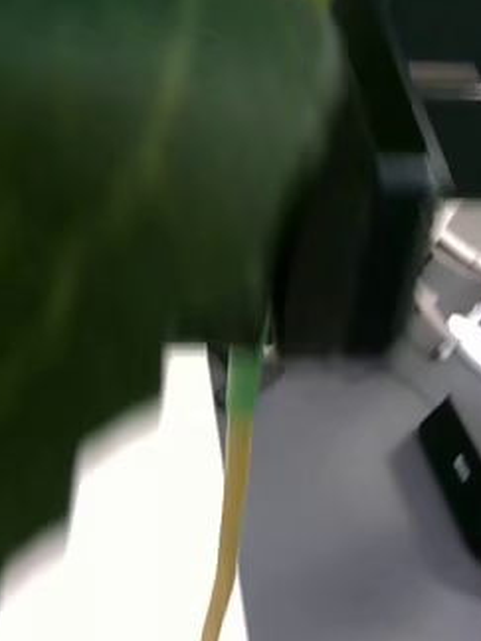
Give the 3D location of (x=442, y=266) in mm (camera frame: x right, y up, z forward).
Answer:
(943, 261, 3713)

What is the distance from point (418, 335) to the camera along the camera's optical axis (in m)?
3.549

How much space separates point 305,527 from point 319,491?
17.6cm

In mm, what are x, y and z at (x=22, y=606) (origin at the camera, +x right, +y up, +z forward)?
(-120, -158, 428)

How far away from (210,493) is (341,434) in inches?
75.02

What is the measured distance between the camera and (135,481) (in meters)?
0.561

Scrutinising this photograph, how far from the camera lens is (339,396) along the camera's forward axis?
2.645 m

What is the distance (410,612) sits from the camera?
1.996m

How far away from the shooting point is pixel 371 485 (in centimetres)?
233.6

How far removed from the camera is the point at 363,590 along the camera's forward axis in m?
1.947

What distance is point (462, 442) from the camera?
2.603 m

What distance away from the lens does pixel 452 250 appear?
328.1 cm

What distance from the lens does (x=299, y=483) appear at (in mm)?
2124

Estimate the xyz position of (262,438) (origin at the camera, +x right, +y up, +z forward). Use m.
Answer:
(0.057, -0.324, 2.182)
